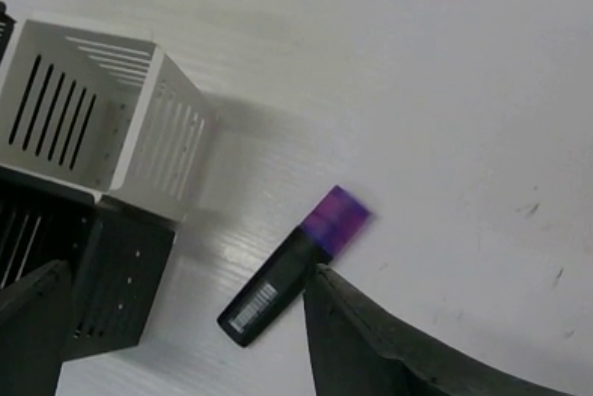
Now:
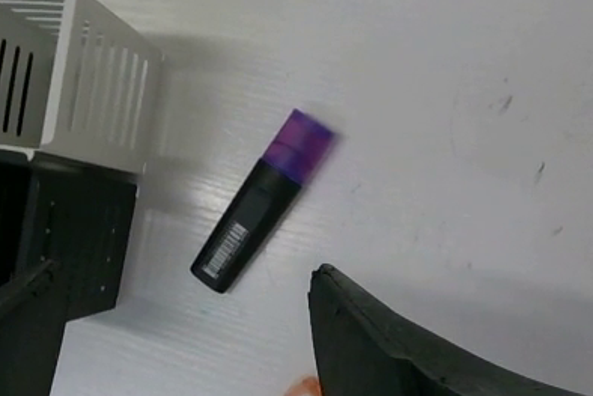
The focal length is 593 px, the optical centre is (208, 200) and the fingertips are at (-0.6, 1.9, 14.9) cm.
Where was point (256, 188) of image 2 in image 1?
[291, 254]
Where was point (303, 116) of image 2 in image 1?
[343, 193]
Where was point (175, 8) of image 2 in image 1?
[234, 73]
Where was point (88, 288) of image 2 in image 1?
[115, 323]
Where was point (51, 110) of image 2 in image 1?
[124, 160]
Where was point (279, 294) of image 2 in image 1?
[299, 356]
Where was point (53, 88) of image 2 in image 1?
[129, 140]
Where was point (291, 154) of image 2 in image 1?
[327, 226]
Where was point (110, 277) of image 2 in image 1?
[137, 316]
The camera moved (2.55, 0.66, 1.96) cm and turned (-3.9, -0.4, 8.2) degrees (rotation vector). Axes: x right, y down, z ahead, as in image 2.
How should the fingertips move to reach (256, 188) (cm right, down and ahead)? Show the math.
In image 1: (291, 254)
Lens distortion: small
With the camera's turn undone = (291, 254) rotated by (3.9, 0.4, -8.2) degrees = (299, 201)
Parallax in x = 299 - 256 = 43 px
Pixels from centre = 299 - 208 = 91 px
Depth = (focal length * move right - pixels from centre * move ahead) / parallax = (593 * 2.55 - 91 * 1.96) / 43 = (1512.15 - 178.36) / 43 = 1333.79 / 43 = 31.0 cm
Right of the camera = (x - centre x) * depth / focal length = (256 - 208) * 31.0 / 593 = 2.5 cm
Down from the camera = (y - centre y) * depth / focal length = (188 - 200) * 31.0 / 593 = -0.6 cm
From the fingertips = (right, down, depth) - fingertips = (2.5, -0.6, 31.0) - (-0.6, 1.9, 14.9) = (3.1, -2.5, 16.1) cm
Is that point where the fingertips would close? no
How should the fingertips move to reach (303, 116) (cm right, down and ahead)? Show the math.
In image 1: (343, 193)
Lens distortion: small
With the camera's turn undone = (343, 193) rotated by (3.9, 0.4, -8.2) degrees = (343, 133)
Parallax in x = 343 - 303 = 40 px
Pixels from centre = 343 - 208 = 135 px
Depth = (focal length * move right - pixels from centre * move ahead) / parallax = (593 * 2.55 - 135 * 1.96) / 40 = (1512.15 - 264.6) / 40 = 1247.55 / 40 = 31.2 cm
Right of the camera = (x - centre x) * depth / focal length = (303 - 208) * 31.2 / 593 = 5.0 cm
Down from the camera = (y - centre y) * depth / focal length = (116 - 200) * 31.2 / 593 = -4.4 cm
From the fingertips = (right, down, depth) - fingertips = (5.0, -4.4, 31.2) - (-0.6, 1.9, 14.9) = (5.6, -6.3, 16.3) cm
Is that point where the fingertips would close? no
